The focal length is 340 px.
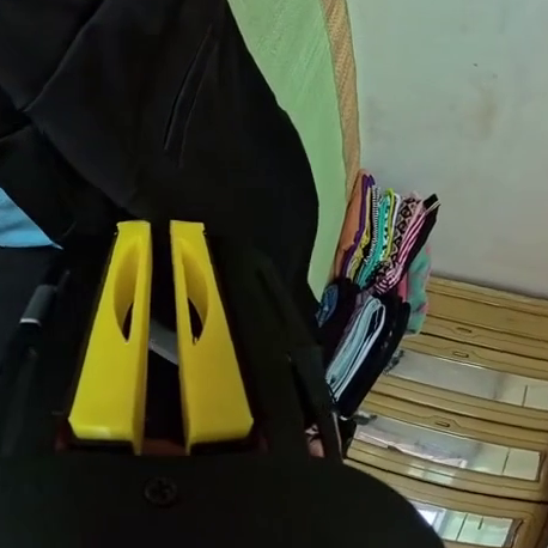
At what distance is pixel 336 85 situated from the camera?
77.9 centimetres

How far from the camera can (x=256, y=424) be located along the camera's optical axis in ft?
0.226

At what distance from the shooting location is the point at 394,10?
0.761m

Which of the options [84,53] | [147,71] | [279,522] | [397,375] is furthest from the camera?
[397,375]

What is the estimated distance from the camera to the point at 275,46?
410mm

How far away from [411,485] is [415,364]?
62.1cm

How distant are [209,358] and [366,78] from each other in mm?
1173

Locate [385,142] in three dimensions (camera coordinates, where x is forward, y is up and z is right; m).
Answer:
(1.221, 0.471, 0.446)

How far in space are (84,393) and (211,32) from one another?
0.260 m

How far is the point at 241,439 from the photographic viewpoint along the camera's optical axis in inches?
2.62

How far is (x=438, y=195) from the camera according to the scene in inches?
53.70

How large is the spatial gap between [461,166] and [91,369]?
1432mm

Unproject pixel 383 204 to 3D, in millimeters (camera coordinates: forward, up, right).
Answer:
(1271, 252, 426)

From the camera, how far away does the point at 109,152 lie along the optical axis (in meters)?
0.144

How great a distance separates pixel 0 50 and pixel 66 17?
0.037m

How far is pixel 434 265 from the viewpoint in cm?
184.5

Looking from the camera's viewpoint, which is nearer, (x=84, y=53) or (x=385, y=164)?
(x=84, y=53)

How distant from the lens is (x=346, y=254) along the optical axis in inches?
46.95

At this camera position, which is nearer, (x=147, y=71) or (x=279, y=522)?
(x=279, y=522)

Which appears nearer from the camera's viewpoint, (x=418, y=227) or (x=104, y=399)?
(x=104, y=399)

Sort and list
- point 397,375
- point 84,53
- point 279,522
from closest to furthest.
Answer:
point 279,522
point 84,53
point 397,375

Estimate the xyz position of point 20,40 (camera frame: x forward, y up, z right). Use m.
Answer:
(0.085, 0.094, -0.094)

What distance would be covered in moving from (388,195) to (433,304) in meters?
0.861
